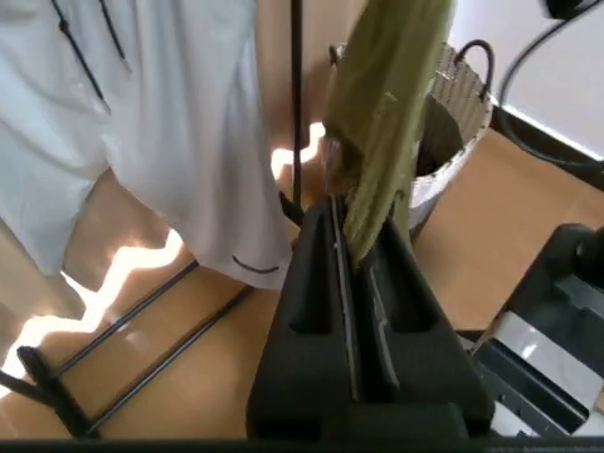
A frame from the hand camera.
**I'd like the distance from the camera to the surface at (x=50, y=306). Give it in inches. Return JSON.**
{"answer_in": 38.3}

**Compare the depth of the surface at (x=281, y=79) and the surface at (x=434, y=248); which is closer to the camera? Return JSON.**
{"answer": "surface at (x=281, y=79)"}

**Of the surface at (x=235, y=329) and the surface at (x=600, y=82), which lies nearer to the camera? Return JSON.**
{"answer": "surface at (x=235, y=329)"}

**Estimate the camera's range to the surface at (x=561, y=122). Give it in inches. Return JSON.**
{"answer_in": 53.6}

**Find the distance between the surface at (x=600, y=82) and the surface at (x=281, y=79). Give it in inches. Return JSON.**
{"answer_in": 38.3}

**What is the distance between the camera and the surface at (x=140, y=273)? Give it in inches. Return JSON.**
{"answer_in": 42.8}

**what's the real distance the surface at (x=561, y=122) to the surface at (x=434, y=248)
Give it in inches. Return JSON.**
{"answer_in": 26.0}

